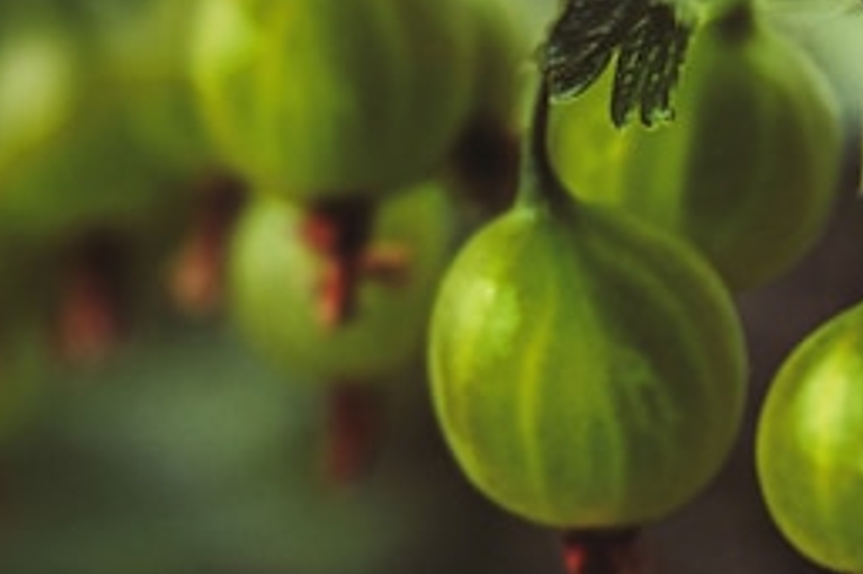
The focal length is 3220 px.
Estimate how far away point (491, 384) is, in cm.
18.1
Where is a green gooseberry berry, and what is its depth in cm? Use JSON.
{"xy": [716, 149], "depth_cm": 18.9}
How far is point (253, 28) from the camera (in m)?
0.215
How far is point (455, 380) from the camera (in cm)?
18.3
